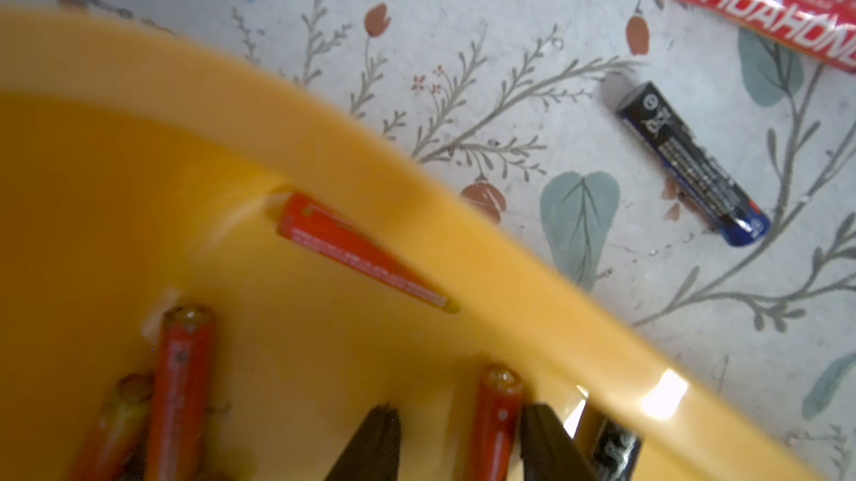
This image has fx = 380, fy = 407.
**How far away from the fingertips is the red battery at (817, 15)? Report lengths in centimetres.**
11.8 cm.

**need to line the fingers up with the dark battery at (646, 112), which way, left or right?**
Right.

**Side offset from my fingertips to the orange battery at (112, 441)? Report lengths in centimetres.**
Left: 8.3 cm.

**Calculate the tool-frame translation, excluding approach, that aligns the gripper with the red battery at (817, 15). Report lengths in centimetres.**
Right: 7.6 cm and up: 8.6 cm.

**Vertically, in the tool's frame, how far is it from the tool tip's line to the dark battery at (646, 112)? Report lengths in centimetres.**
Up: 6.7 cm.

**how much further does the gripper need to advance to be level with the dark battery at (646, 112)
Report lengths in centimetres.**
2.4 cm.

